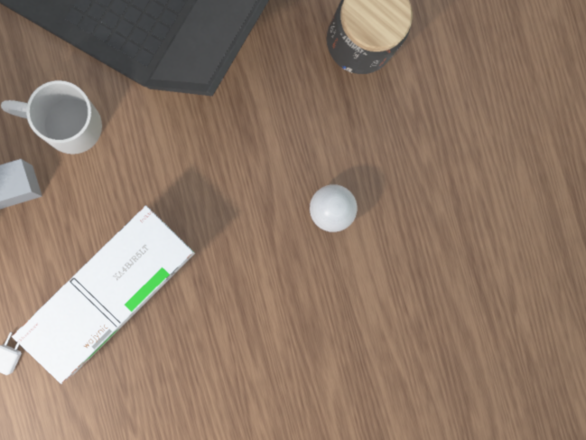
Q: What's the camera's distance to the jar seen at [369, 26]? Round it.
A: 87cm
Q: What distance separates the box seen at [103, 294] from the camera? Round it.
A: 85cm
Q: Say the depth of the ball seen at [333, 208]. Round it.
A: 90cm
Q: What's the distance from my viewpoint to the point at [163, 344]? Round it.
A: 93cm
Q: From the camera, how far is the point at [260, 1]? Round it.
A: 79cm
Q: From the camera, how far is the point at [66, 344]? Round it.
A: 85cm
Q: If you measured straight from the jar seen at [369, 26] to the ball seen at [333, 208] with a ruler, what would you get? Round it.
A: 21cm
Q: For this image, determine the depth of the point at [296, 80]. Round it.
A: 97cm
